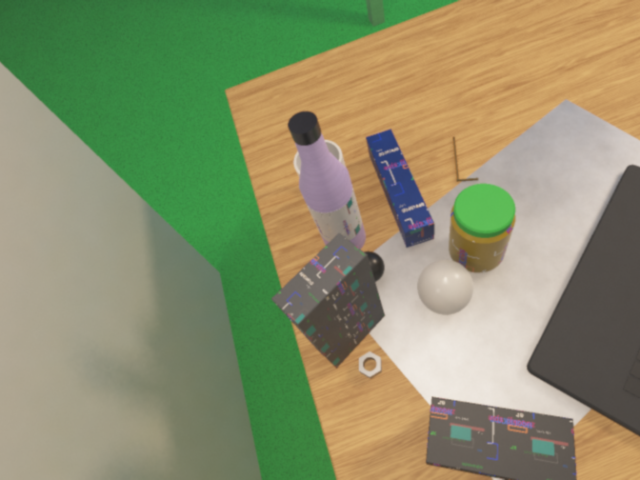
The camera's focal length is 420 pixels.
Please verify whether the lens is less than 40 in from the nut at x=370, y=357. Answer: Yes
As seen in the photo, which lies farther from the camera: the spot at pixel x=212, y=39 or the spot at pixel x=614, y=277? Answer: The spot at pixel x=212, y=39
Tell me the distance from the viewpoint to the spot at pixel x=549, y=383. I need it in inches. Answer: Approximately 17.6 in
Roughly how much farther back than the spot at pixel x=597, y=400 is the spot at pixel x=473, y=271? I need it in inches. Answer: Approximately 4.1 in
